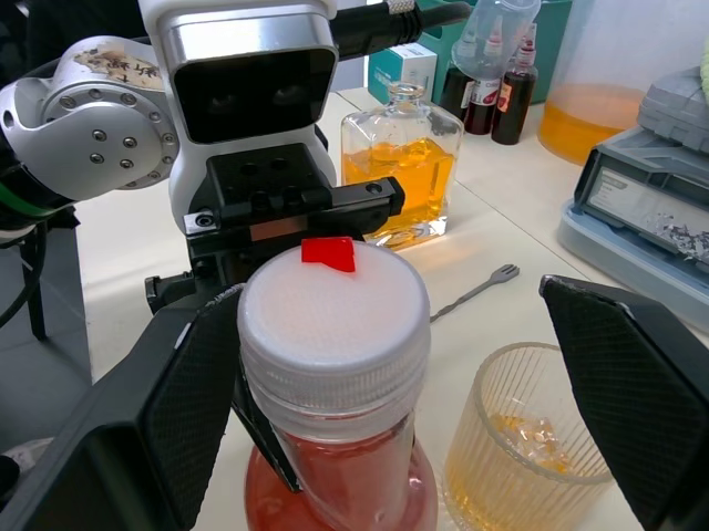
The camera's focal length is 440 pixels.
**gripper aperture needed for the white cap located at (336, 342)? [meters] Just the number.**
0.036

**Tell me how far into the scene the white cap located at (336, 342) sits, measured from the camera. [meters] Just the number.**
0.077

